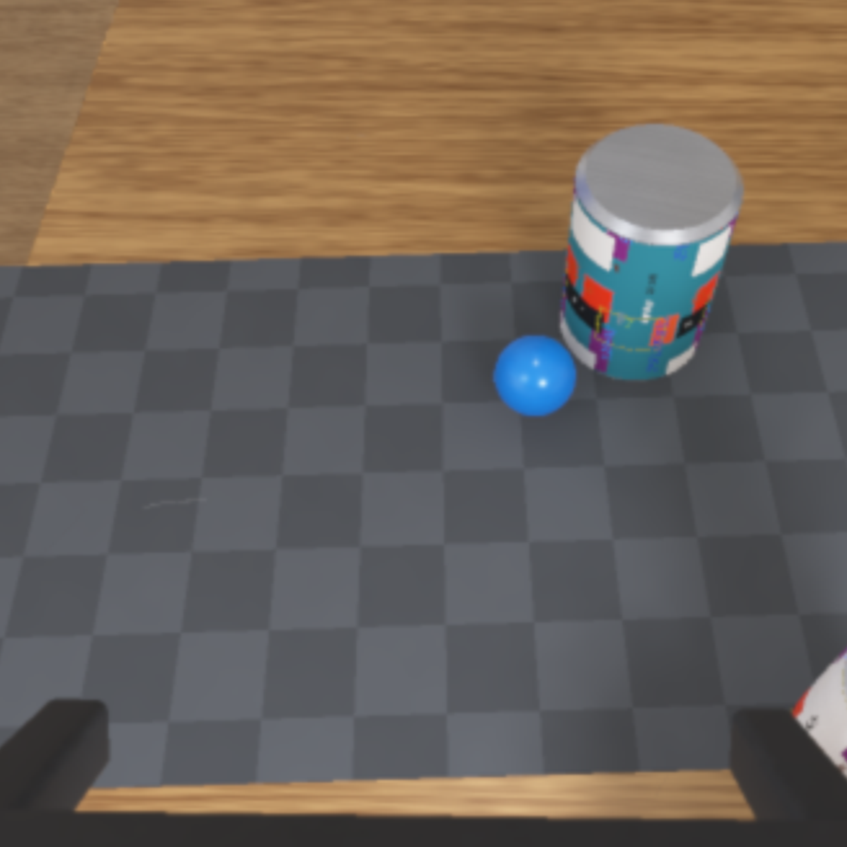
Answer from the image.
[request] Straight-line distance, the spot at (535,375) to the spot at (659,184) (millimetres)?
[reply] 103
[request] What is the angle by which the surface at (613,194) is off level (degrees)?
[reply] 1
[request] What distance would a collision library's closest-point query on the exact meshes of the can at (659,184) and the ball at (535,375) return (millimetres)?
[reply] 12
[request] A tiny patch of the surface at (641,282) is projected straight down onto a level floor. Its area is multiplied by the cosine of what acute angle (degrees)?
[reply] 90
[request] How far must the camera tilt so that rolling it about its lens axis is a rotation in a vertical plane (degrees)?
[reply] 58
